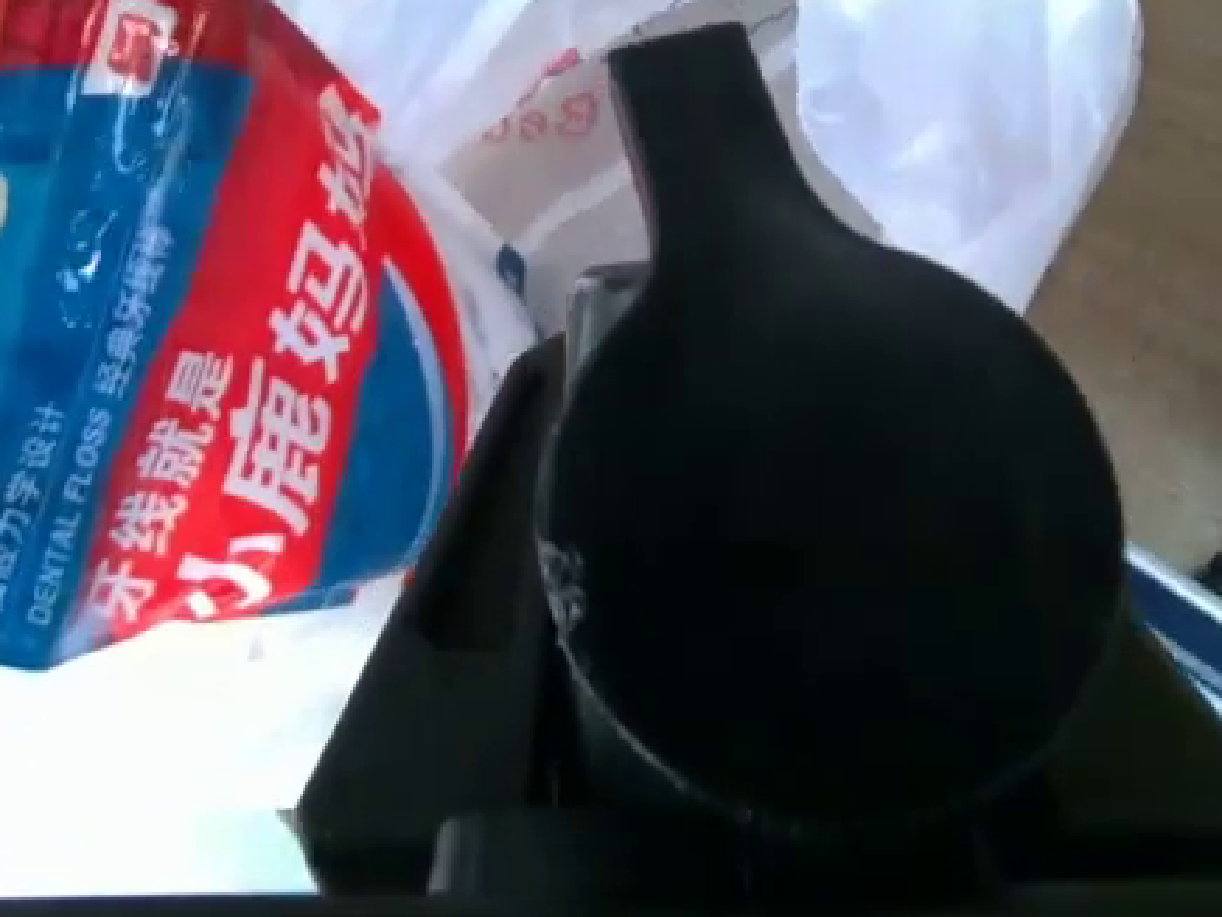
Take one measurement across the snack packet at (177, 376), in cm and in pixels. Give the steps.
Actual size ≈ 14.3 cm
Edge pixels: (90, 648), (291, 23)
Apparent size = √((291 − 90)² + (648 − 23)²) = 657 px
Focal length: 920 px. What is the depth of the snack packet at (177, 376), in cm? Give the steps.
Depth = focal length × actual size ÷ apparent size = 920 × 14.3 ÷ 657 = 20.0 cm
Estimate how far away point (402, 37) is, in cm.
22.2
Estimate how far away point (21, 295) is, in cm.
17.6
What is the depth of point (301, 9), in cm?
20.7
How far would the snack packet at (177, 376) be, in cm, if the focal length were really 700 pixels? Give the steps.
Depth = focal length × actual size ÷ apparent size = 700 × 14.3 ÷ 657 = 15.2 cm
